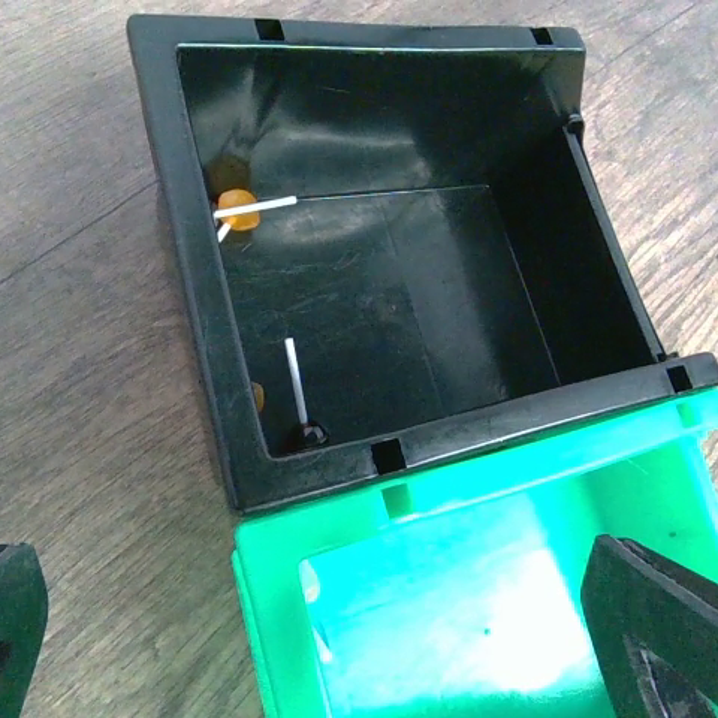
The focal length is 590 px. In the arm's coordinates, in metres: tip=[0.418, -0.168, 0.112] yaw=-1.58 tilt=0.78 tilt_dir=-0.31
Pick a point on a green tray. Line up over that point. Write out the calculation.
Green tray: pixel (416, 594)
Spot straight below the gripper: (283, 572)
Offset right in the image ≈ 0.065 m
Offset up in the image ≈ -0.011 m
Image right, in the arm's axes = (cos(yaw), sin(yaw)) = (cos(-1.58), sin(-1.58)) = (-0.009, -1.000)
Image up, in the arm's axes = (-sin(yaw), cos(yaw)) = (1.000, -0.009)
Move = offset right × image right + offset up × image up = 0.065 × (-0.009, -1.000) + (-0.011) × (1.000, -0.009) = (-0.012, -0.065) m
Goal = tip + move = (0.418, -0.168) + (-0.012, -0.065) = (0.406, -0.233) m
Distance to move = √((-0.012)² + (-0.065)²) = 0.066 m
Lined up to begin with (within 0.02 m)? 0.066 ≥ 0.02, so no
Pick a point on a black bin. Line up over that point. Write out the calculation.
Black bin: pixel (443, 272)
Spot straight below the gripper: (283, 572)
Offset right in the image ≈ 0.084 m
Offset up in the image ≈ 0.111 m
Image right, in the arm's axes = (cos(yaw), sin(yaw)) = (cos(-1.58), sin(-1.58)) = (-0.009, -1.000)
Image up, in the arm's axes = (-sin(yaw), cos(yaw)) = (1.000, -0.009)
Move = offset right × image right + offset up × image up = 0.084 × (-0.009, -1.000) + 0.111 × (1.000, -0.009) = (0.110, -0.085) m
Goal = tip + move = (0.418, -0.168) + (0.110, -0.085) = (0.528, -0.253) m
Distance to move = √(0.110² + (-0.085)²) = 0.139 m
Lined up to begin with (within 0.02 m)? 0.139 ≥ 0.02, so no
